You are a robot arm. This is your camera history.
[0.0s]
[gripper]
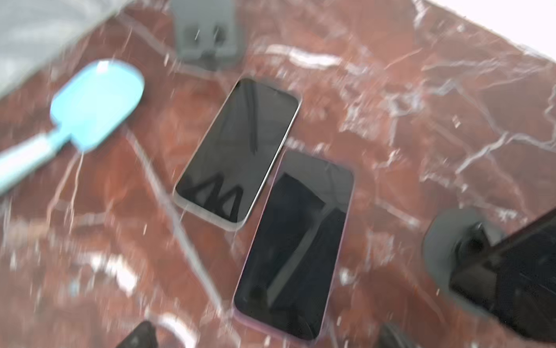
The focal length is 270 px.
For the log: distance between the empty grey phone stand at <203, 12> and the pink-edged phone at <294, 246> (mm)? 221
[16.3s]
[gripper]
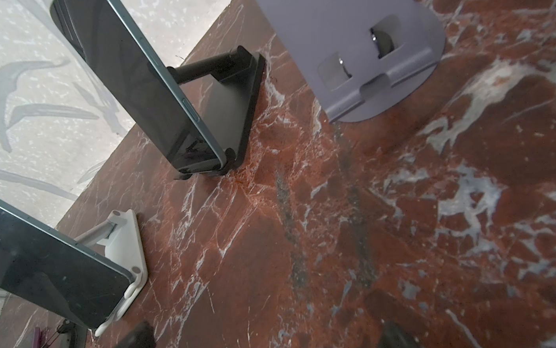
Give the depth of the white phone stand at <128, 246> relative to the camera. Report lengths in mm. 293
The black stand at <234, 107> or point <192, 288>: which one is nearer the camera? point <192, 288>
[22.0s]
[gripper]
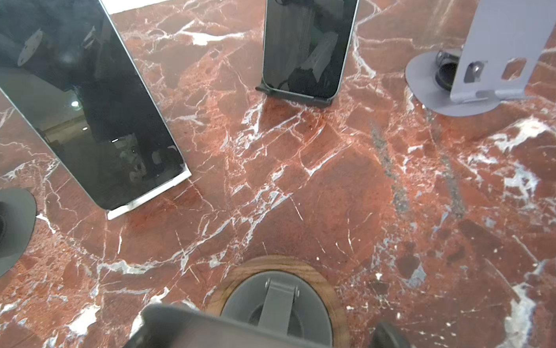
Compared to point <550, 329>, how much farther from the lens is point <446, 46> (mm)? 130
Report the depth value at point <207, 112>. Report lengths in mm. 268
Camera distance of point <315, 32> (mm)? 220
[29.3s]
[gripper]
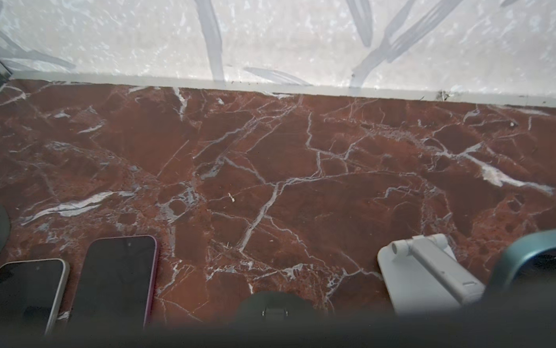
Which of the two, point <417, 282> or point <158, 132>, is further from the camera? point <158, 132>
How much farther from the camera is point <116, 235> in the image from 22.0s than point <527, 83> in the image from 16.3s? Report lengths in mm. 78
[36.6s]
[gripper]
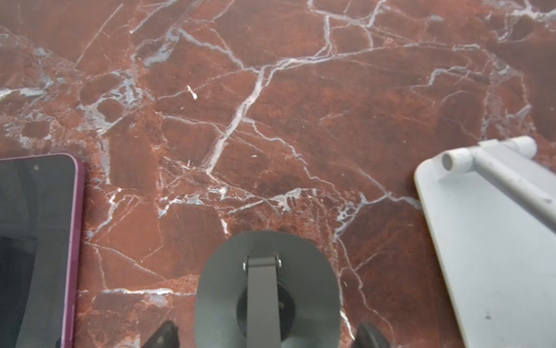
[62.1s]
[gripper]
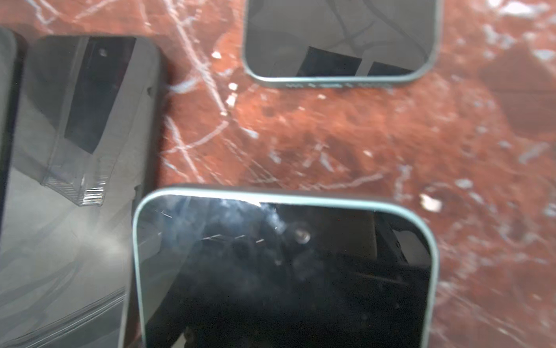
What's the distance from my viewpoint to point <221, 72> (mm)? 116
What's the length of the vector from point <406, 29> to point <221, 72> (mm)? 73
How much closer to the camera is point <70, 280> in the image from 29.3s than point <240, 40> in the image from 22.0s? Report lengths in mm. 78
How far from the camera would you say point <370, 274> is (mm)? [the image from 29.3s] 247
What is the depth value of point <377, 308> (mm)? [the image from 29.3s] 232
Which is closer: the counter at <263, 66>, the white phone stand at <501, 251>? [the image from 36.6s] white phone stand
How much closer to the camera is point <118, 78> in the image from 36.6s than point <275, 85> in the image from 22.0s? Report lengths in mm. 58
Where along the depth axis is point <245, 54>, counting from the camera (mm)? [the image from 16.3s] 263
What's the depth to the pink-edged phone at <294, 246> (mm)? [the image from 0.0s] 227
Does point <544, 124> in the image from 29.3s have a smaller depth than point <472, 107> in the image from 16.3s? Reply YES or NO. NO
